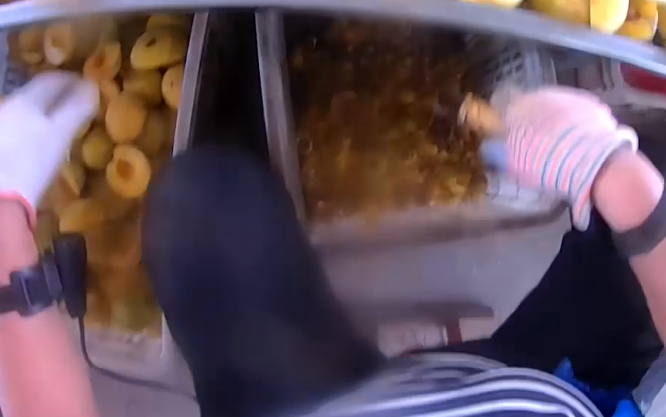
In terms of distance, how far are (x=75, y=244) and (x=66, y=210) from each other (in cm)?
21.0

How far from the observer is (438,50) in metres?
0.742

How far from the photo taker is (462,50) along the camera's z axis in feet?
2.431

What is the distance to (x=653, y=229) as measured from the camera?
26.3 cm

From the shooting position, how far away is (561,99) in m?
0.304

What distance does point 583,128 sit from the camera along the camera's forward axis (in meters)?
0.288

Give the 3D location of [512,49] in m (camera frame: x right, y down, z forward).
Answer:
(0.256, -0.230, 0.571)

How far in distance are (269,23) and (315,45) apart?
0.259 metres

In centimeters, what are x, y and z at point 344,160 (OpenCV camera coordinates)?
(1.9, -8.0, 74.2)

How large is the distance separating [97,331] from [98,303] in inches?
1.70

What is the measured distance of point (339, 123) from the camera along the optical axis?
0.741 metres

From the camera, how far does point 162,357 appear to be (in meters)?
0.540

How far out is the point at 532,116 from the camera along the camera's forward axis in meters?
0.308

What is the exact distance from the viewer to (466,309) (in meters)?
0.801

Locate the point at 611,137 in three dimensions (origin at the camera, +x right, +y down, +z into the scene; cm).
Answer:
(21.0, -5.4, 28.3)
